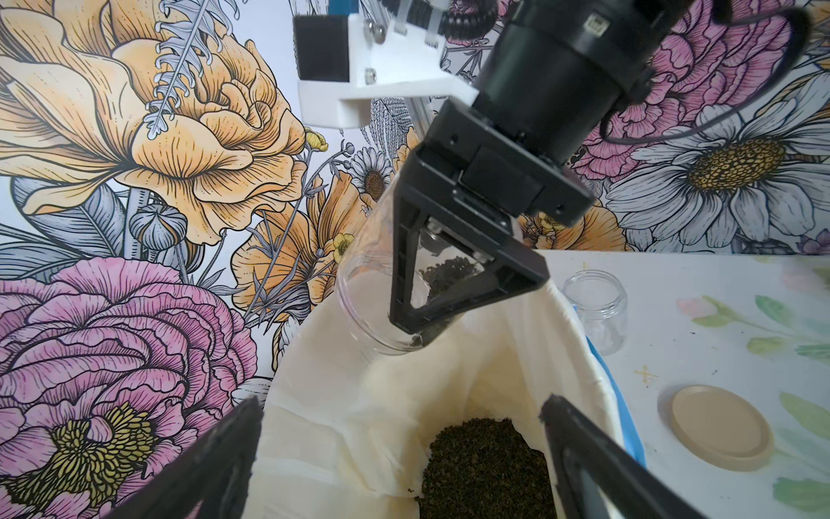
Prompt: What movement along the gripper's own three axes takes its tips to the tan lid (millimetres)? Answer in a sentence.
Response: In the end effector's own frame, reaching the tan lid takes a move of 357 mm to the right, 229 mm down and 149 mm forward.

Prompt: What is the distance that the fingertips are from the bag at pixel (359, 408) (millimetres)? Tell me briefly.
Response: The bag sits 236 mm from the gripper's fingertips.

